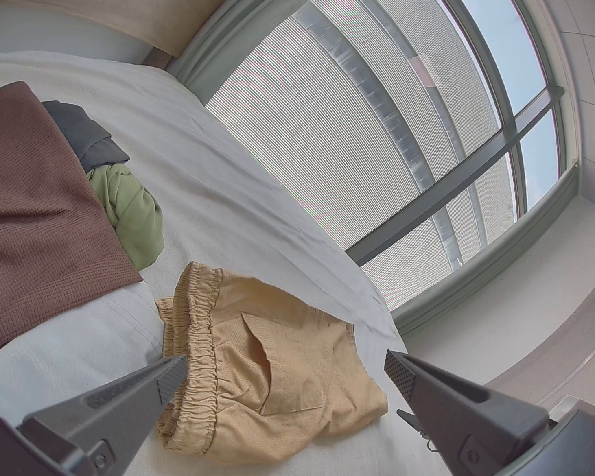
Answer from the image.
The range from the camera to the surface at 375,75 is 38.9 in.
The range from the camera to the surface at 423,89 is 40.6 in.
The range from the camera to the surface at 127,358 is 4.3 in.
